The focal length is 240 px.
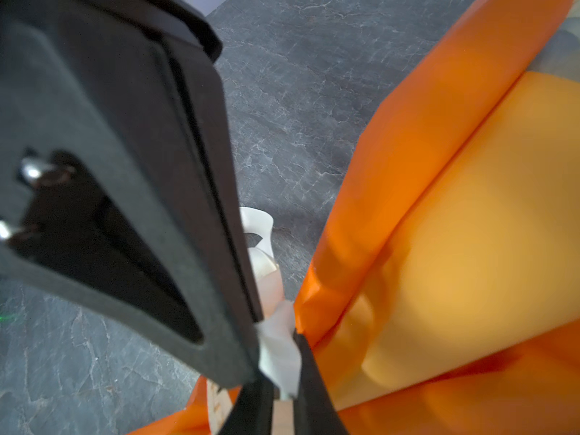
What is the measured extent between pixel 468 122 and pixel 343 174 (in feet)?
0.378

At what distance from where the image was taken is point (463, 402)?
103 mm

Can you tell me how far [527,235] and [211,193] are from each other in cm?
10.9

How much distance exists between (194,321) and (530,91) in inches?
6.31

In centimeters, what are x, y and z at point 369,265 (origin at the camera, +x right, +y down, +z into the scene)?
(3.8, 2.1, 11.9)

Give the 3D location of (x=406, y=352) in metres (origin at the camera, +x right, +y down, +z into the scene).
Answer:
(0.045, 0.049, 0.098)

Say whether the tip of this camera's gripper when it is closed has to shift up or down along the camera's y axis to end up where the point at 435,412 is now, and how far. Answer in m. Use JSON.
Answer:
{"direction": "down", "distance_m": 0.027}

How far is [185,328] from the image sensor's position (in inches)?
2.58

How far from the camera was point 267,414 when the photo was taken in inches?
2.44

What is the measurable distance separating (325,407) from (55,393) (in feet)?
0.989

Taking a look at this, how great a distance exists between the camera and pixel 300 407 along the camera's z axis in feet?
0.211

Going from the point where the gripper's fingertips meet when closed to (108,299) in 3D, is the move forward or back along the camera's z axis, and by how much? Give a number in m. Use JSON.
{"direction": "back", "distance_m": 0.035}

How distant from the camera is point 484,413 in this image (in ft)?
0.331

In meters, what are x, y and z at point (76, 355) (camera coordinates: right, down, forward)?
(-0.209, 0.126, 0.235)

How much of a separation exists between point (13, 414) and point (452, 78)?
0.431 m

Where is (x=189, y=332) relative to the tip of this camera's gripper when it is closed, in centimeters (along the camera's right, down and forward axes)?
(-2.3, -1.8, -3.0)

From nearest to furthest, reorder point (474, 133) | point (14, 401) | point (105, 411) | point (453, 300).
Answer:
1. point (453, 300)
2. point (474, 133)
3. point (105, 411)
4. point (14, 401)

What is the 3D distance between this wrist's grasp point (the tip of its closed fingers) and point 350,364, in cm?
3.5

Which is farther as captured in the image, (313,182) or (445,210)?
(313,182)

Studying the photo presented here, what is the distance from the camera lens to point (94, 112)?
37mm

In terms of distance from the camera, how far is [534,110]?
0.105 metres

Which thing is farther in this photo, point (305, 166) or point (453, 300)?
point (305, 166)

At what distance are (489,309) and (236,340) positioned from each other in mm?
89

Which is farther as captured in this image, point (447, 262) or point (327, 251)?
point (327, 251)

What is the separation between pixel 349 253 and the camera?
0.116 metres

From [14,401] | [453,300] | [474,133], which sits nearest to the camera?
[453,300]

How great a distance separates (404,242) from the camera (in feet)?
0.367
